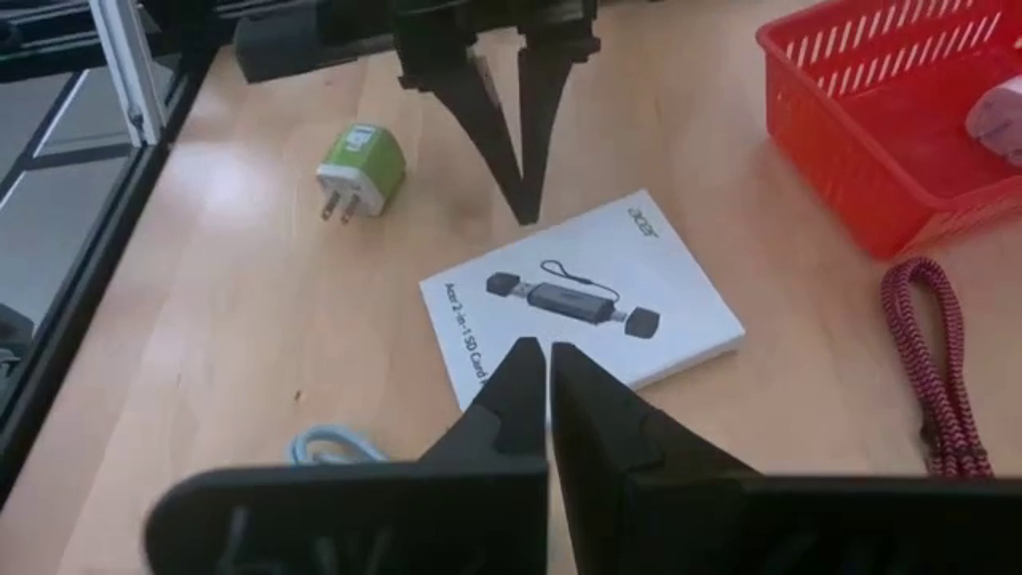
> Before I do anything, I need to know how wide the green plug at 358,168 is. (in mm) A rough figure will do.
38
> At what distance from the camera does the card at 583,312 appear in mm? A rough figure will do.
221
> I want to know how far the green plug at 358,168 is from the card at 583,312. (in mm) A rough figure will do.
139
